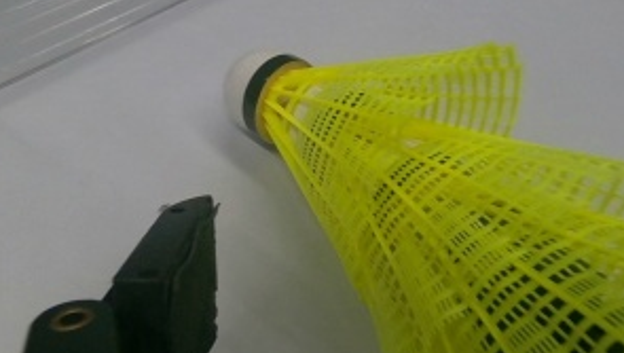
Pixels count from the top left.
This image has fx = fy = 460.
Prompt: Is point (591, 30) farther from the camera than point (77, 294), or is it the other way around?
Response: Point (591, 30).

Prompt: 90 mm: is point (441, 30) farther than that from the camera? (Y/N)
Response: Y.

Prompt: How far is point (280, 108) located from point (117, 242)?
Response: 58 mm.

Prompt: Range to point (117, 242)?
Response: 123 mm.

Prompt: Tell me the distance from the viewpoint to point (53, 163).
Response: 138 mm.

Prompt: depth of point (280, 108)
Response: 120 mm.

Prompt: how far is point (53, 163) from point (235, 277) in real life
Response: 70 mm.

